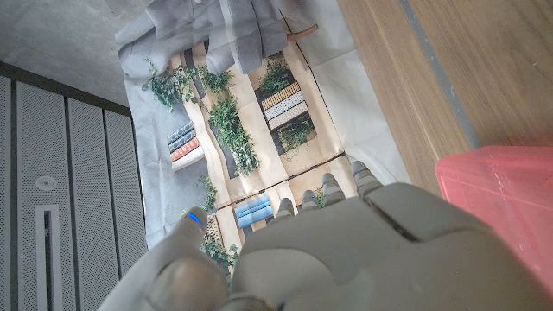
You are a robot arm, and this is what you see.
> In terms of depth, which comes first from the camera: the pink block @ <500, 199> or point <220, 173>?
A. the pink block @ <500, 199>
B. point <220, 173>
A.
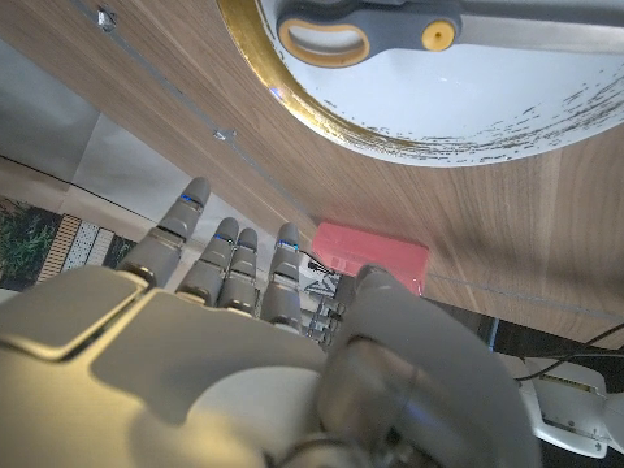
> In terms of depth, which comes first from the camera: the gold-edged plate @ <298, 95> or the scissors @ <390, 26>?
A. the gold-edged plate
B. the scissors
B.
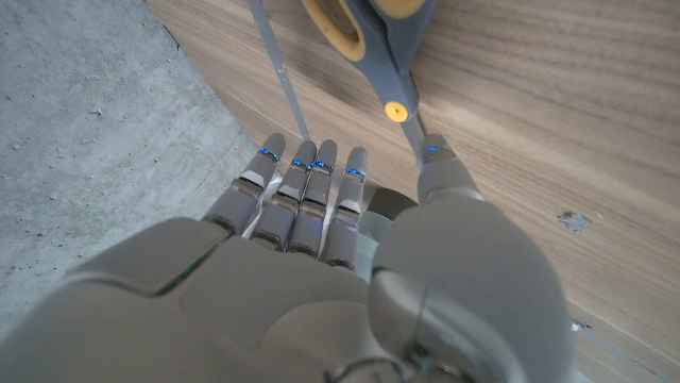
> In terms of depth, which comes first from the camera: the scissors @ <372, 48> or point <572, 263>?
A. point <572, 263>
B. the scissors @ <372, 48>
B.
